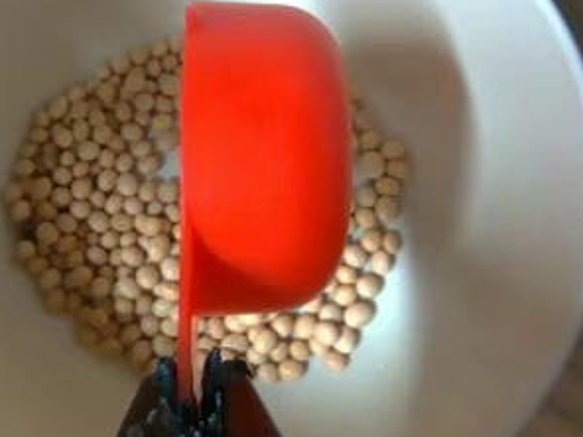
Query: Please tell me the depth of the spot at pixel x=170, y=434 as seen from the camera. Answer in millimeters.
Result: about 79 mm
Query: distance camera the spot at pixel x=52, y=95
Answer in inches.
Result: about 7.7 in
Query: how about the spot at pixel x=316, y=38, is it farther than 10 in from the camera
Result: nope
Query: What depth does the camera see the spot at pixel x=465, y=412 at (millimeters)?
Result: about 145 mm
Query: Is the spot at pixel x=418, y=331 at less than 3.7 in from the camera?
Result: nope
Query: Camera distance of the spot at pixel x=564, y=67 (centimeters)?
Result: about 14.3 cm
